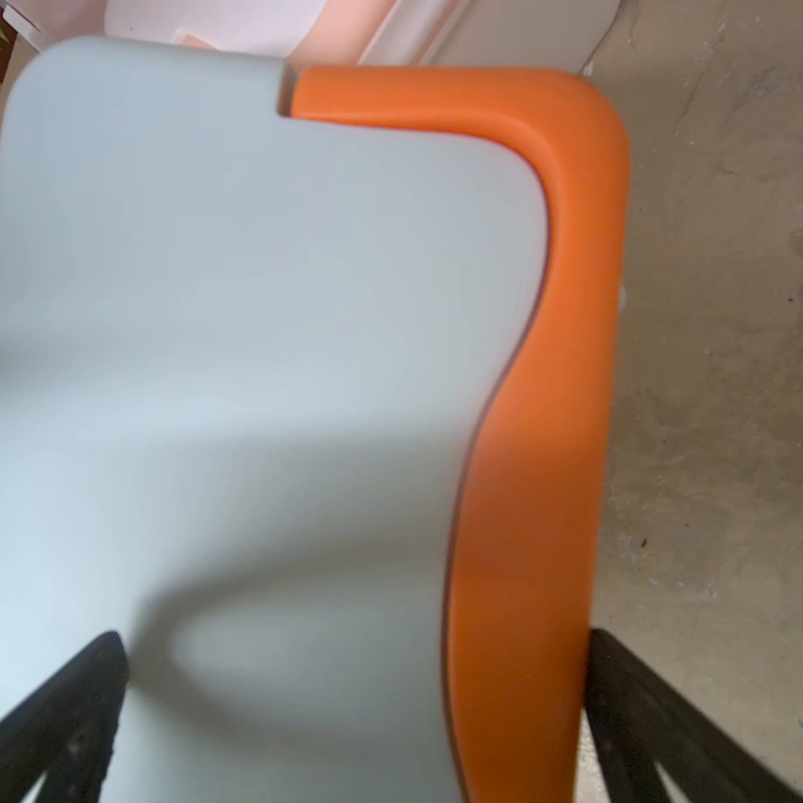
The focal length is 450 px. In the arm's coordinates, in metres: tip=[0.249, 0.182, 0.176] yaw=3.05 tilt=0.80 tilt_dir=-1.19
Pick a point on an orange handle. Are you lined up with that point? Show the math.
Orange handle: pixel (545, 348)
Where the gripper would land, going straight down: (350, 657)
Offset right in the picture ≈ 0.043 m
Offset up in the picture ≈ 0.056 m
Picture right, in the arm's axes = (cos(yaw), sin(yaw)) = (cos(3.05), sin(3.05)) = (-0.996, 0.091)
Picture up, in the arm's axes = (-sin(yaw), cos(yaw)) = (-0.091, -0.996)
Move = offset right * picture right + offset up * picture up = 0.043 * (-0.996, 0.091) + 0.056 * (-0.091, -0.996) = (-0.048, -0.052) m
Goal = tip + move = (0.249, 0.182) + (-0.048, -0.052) = (0.201, 0.130) m
Length of the move = sqrt((-0.048)^2 + (-0.052)^2) = 0.071 m
Lined up (within 0.02 m)? 0.071 >= 0.02, so no
